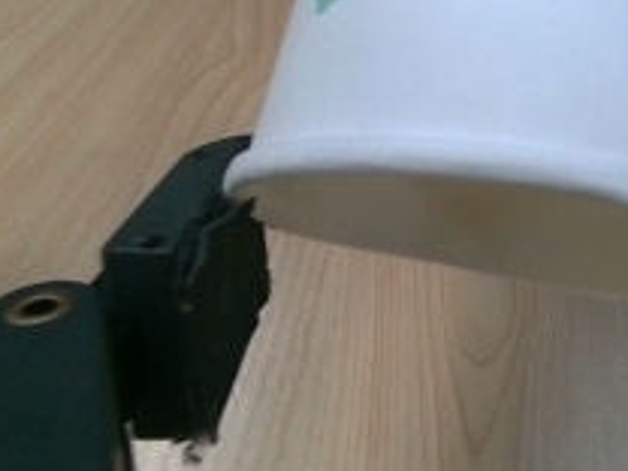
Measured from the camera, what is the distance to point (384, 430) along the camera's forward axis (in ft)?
0.652

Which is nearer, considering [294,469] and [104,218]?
[294,469]

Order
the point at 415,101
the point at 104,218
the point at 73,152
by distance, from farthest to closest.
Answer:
the point at 73,152 → the point at 104,218 → the point at 415,101

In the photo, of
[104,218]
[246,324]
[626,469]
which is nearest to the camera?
[246,324]

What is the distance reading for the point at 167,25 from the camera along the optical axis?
0.336 m

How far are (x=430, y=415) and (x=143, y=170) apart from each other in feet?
0.484

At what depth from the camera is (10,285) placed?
0.234 metres

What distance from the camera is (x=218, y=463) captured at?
0.636 ft

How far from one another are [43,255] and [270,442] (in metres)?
0.107

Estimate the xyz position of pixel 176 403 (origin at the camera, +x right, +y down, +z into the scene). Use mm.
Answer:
(-16, 20, 83)

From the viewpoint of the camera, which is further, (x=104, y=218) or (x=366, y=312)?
(x=104, y=218)

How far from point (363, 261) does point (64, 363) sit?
0.178 metres

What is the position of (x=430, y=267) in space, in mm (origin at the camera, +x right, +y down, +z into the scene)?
(43, 12, 238)

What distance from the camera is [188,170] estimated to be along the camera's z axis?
9.4cm

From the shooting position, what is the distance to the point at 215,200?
0.087 metres

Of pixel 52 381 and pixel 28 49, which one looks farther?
pixel 28 49

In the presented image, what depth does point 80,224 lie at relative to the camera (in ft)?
0.825

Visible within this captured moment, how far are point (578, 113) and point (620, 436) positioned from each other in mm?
171

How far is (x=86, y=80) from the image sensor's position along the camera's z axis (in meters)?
0.306

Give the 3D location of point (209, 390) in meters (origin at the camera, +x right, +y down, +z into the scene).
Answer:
(-0.012, 0.019, 0.084)

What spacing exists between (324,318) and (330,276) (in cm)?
1.8

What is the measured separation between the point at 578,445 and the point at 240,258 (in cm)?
15.1

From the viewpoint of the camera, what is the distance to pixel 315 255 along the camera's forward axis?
241 millimetres
